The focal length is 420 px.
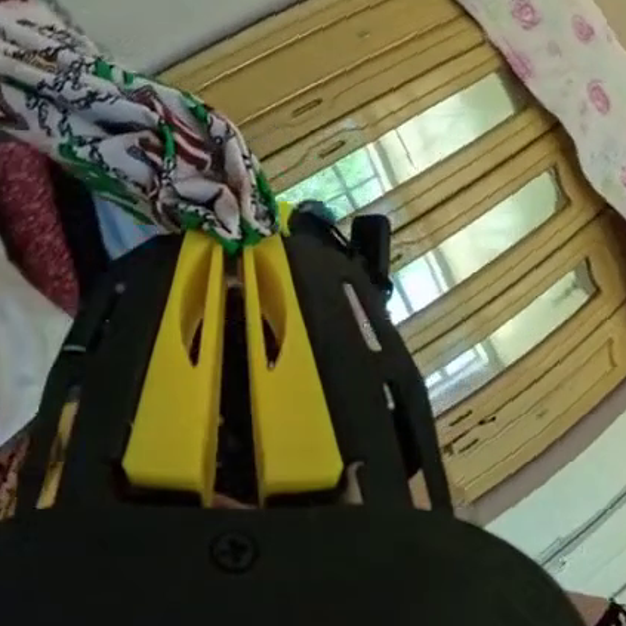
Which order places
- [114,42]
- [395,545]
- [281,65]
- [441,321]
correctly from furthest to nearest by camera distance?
[441,321] > [281,65] > [114,42] > [395,545]

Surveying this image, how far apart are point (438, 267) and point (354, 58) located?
2.371 feet

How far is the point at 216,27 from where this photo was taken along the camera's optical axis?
3.193 ft

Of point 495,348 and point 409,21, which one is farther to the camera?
point 495,348

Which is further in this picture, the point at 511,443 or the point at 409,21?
the point at 511,443

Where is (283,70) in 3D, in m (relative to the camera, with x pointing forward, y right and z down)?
(1.085, -0.067, -0.710)

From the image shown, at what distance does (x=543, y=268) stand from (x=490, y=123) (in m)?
0.561

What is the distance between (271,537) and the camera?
55 millimetres

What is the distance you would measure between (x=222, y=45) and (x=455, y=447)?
1.592 m

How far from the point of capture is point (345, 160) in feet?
3.976

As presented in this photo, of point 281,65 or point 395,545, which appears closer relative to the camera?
point 395,545

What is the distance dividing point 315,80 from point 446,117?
459 mm

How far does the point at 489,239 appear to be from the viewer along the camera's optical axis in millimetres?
1383

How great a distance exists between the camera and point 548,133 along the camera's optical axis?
4.347 ft

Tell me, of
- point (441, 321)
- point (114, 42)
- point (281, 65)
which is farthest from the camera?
point (441, 321)

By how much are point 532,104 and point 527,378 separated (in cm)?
99.8

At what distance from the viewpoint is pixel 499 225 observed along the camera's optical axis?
1380mm

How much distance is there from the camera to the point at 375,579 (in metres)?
0.052

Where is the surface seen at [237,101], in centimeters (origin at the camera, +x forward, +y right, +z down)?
(108.2, -20.6, -61.0)

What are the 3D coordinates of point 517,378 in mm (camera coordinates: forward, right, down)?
(1509, 778, 265)

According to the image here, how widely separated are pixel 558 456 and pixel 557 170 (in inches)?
46.04

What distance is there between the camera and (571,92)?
4.060 ft

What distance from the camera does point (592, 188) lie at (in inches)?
54.95
